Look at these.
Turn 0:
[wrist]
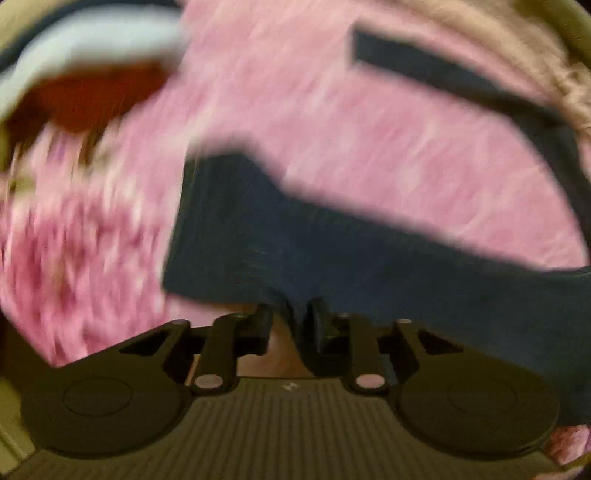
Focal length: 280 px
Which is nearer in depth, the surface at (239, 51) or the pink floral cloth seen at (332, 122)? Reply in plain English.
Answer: The pink floral cloth seen at (332, 122).
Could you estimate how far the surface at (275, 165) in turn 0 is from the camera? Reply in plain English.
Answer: It's about 27.5 centimetres away.
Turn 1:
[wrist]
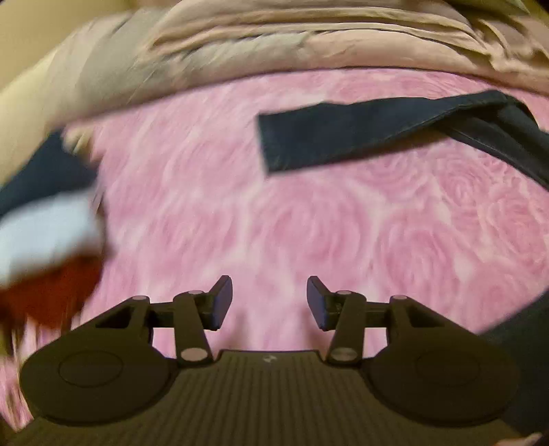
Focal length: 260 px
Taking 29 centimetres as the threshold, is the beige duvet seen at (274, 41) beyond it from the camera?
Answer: Yes
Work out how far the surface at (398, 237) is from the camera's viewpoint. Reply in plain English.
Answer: 22.1 centimetres.
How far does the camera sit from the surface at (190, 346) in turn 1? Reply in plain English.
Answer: Looks like 6.5 centimetres.
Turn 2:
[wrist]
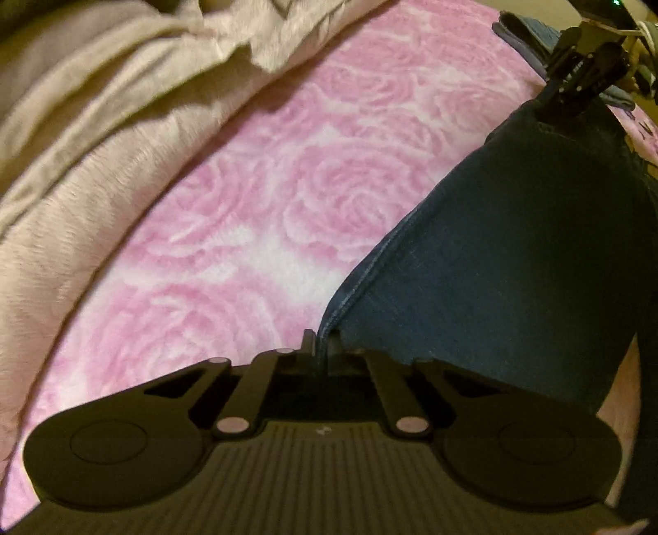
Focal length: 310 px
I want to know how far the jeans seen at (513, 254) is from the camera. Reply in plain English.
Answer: The depth is 15.8 centimetres.
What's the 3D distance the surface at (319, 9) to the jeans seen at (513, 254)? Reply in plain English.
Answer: Estimated: 29.2 centimetres.
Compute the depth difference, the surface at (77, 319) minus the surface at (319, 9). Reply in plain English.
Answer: Depth difference is -7.7 centimetres.
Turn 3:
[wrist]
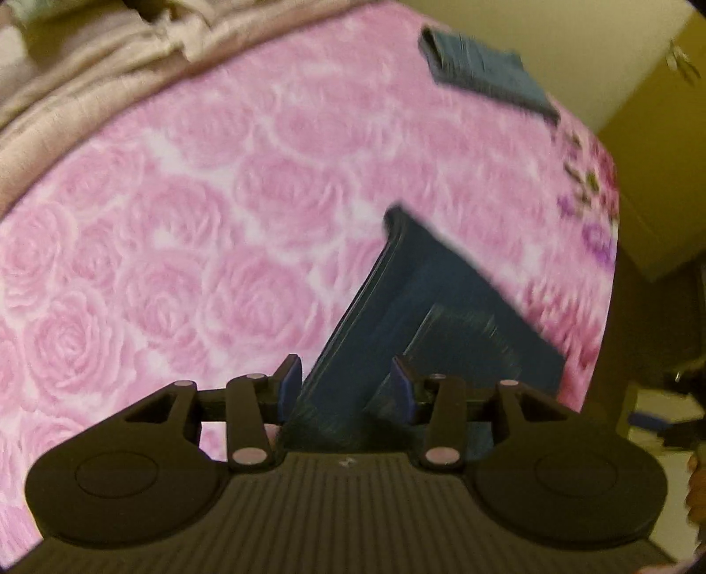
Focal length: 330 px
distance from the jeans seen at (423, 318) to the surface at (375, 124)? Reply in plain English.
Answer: My estimate is 29.6 centimetres.
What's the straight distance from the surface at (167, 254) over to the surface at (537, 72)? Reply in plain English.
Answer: roughly 175.7 centimetres
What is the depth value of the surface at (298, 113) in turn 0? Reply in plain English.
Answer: About 30.5 centimetres.
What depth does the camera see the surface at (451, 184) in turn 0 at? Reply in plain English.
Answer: It's about 29.1 centimetres away.
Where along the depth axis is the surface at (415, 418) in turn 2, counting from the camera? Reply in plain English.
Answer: It's about 6.2 centimetres away.
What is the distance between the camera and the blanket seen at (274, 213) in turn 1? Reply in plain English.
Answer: About 26.4 centimetres from the camera.
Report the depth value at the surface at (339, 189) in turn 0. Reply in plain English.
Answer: Depth: 26.9 centimetres.
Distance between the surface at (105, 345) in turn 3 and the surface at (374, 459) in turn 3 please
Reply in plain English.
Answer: Estimated: 29.9 centimetres.
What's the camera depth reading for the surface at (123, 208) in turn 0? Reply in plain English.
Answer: It's 24.4 centimetres away.
